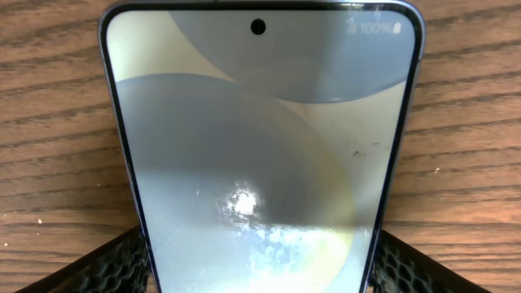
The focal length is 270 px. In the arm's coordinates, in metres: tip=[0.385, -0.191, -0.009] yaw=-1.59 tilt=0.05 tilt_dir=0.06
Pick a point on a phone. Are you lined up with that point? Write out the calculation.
Phone: pixel (261, 86)
Spot straight below the gripper: (258, 240)
Gap right in the picture ≈ 0.001 m
Gap up in the picture ≈ 0.055 m
Picture right, in the arm's axes = (cos(yaw), sin(yaw)) = (cos(-1.59), sin(-1.59)) = (-0.019, -1.000)
Picture up, in the arm's axes = (-sin(yaw), cos(yaw)) = (1.000, -0.019)
Move = gap right × picture right + gap up × picture up = 0.001 × (-0.019, -1.000) + 0.055 × (1.000, -0.019) = (0.055, -0.002) m
Target = tip + move = (0.385, -0.191) + (0.055, -0.002) = (0.440, -0.193) m
Distance to move = √(0.055² + (-0.002)²) = 0.055 m
Lined up (within 0.02 m)? 0.055 ≥ 0.02, so no
